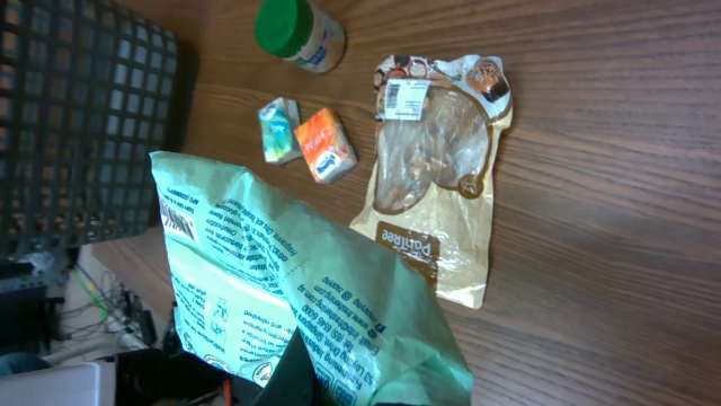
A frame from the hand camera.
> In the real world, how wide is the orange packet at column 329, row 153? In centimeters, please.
5.4 centimeters
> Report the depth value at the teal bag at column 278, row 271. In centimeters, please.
8.1 centimeters
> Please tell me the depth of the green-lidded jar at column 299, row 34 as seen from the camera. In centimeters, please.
37.2 centimeters
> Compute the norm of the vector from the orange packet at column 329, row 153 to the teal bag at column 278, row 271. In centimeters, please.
33.5 centimeters
